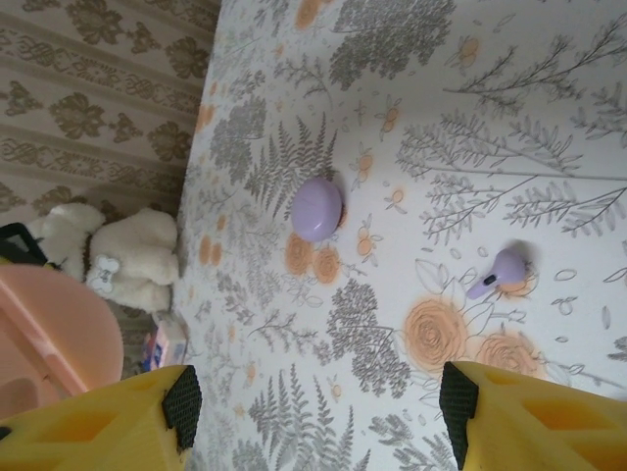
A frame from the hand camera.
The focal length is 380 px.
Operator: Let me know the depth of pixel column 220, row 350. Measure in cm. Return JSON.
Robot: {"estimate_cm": 42}
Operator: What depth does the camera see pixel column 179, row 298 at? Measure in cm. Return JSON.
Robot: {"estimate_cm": 55}
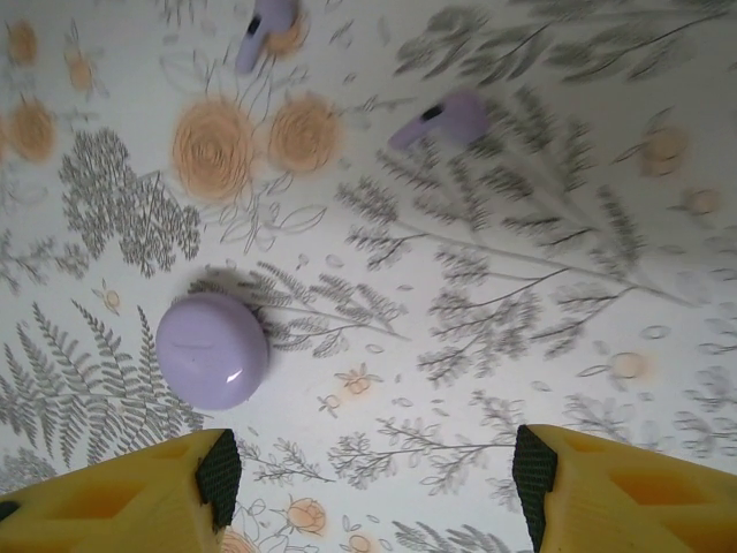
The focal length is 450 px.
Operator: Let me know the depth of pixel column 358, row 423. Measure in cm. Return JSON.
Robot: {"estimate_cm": 18}
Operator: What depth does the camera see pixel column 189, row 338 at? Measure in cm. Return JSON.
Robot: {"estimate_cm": 18}
